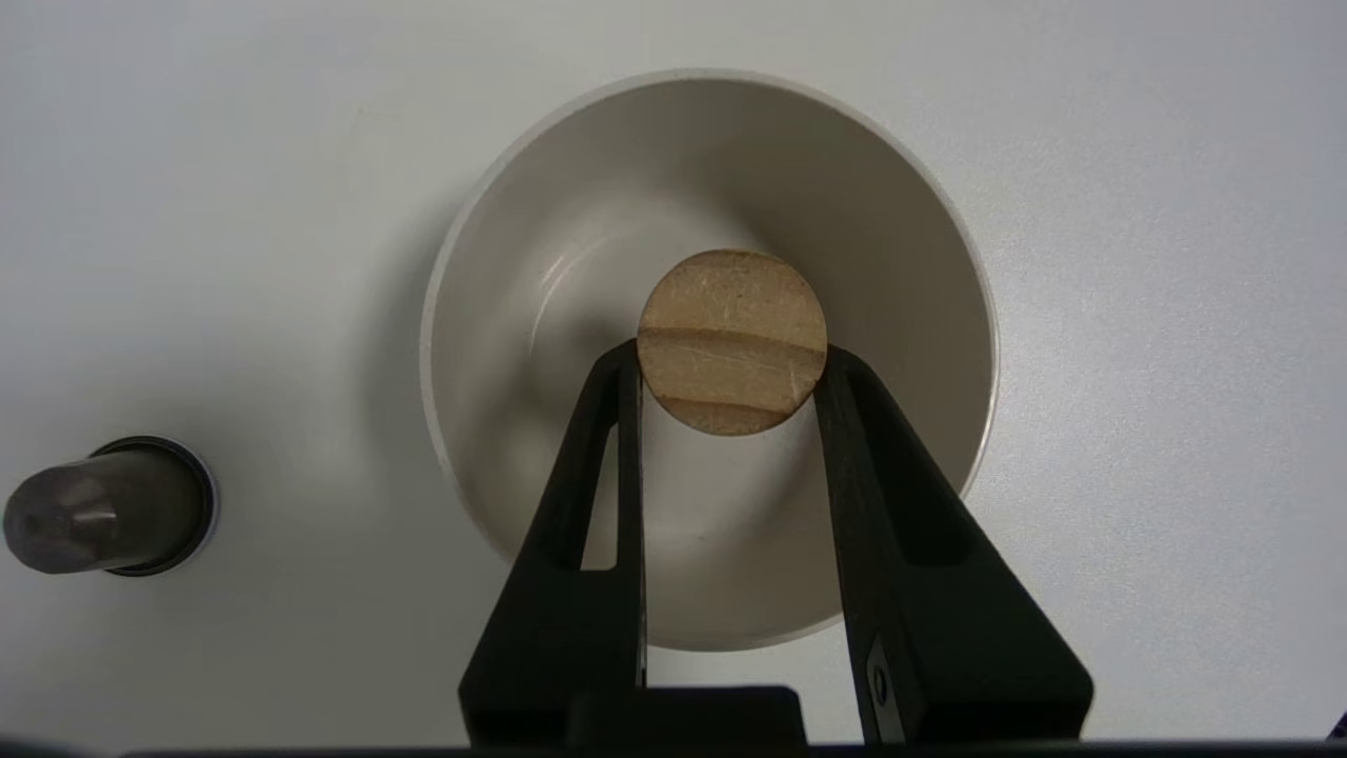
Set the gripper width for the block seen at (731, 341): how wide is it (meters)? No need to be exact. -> I'd say 0.03 m.
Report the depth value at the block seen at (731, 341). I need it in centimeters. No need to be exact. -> The block seen at (731, 341) sits about 12 cm away.
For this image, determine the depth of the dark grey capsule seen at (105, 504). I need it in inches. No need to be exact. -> 6 in.
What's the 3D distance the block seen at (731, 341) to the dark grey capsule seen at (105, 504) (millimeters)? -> About 150 mm, straight-line.
